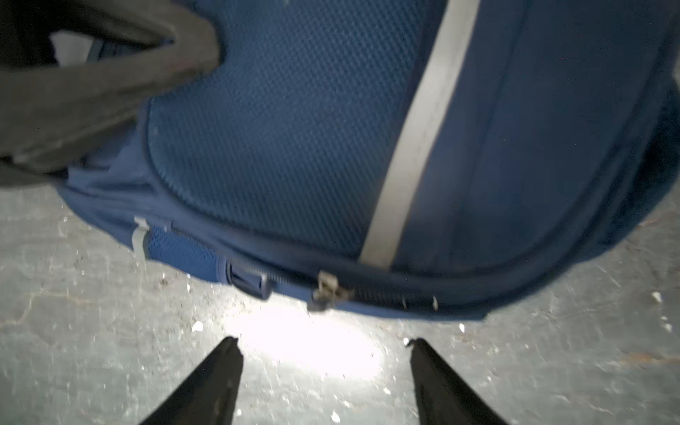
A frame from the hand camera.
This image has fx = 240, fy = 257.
What is the current distance between the fingertips and the white reflective strip at x=423, y=121? Approx. 8.6 cm
What is the current distance between the fingertips and the backpack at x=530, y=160? Approx. 9.7 cm
